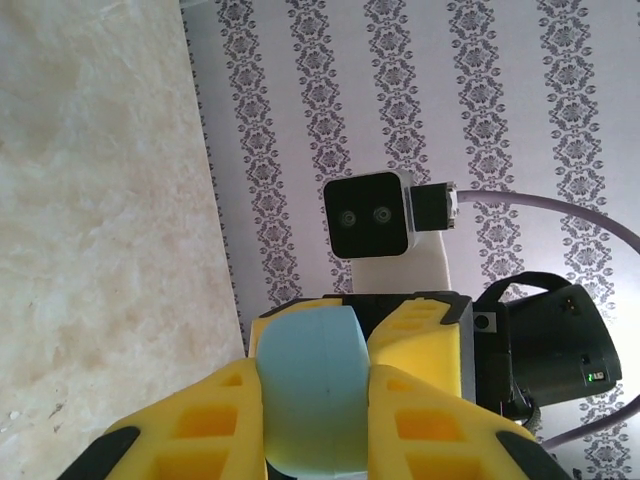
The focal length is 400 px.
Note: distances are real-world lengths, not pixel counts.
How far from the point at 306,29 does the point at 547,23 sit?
397mm

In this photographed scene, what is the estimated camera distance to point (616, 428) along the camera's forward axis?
2.241 ft

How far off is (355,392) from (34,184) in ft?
1.253

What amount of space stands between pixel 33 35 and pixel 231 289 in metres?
0.454

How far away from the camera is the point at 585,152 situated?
63.4 centimetres

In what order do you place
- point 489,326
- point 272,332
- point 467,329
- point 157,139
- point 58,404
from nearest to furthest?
point 272,332, point 467,329, point 489,326, point 58,404, point 157,139

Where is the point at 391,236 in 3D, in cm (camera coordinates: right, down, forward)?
(3.7, -0.3, 18.8)

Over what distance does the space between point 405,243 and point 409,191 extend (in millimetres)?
26

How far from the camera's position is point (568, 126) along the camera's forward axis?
24.99 inches

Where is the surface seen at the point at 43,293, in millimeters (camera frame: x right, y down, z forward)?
(-238, 44, 343)

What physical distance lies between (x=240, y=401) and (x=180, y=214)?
21.40 inches

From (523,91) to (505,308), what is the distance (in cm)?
60.6

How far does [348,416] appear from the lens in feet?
0.267

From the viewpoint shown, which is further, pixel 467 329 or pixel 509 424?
pixel 467 329

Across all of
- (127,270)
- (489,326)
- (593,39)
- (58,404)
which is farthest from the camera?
(593,39)

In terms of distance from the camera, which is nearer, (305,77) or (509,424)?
(509,424)

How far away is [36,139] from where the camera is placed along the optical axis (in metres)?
0.359

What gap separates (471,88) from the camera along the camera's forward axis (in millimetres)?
658

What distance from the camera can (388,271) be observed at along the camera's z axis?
8.15 inches

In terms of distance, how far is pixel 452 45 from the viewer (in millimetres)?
656

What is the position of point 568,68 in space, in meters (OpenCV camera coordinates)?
(0.410, -0.280, 0.624)

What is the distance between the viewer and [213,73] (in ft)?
2.455

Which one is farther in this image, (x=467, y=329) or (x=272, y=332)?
(x=467, y=329)
